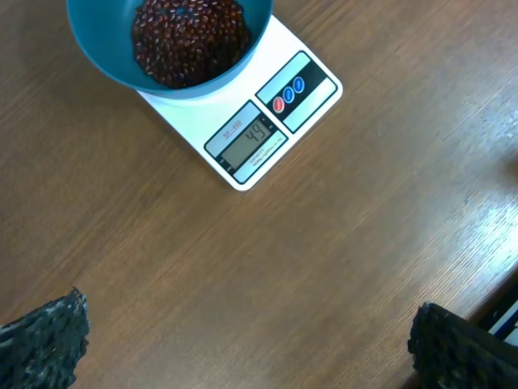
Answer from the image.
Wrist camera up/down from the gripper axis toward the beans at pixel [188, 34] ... up
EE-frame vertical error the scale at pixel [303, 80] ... 0.020 metres up
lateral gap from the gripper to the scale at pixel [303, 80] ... 0.048 metres right
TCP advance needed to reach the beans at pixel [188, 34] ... 0.300 metres
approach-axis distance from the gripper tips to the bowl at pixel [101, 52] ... 0.248 metres
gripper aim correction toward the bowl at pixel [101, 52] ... 0.131 metres left, 0.051 metres up
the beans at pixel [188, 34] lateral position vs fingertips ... 0.065 metres left
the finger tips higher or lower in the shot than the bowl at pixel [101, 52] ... lower
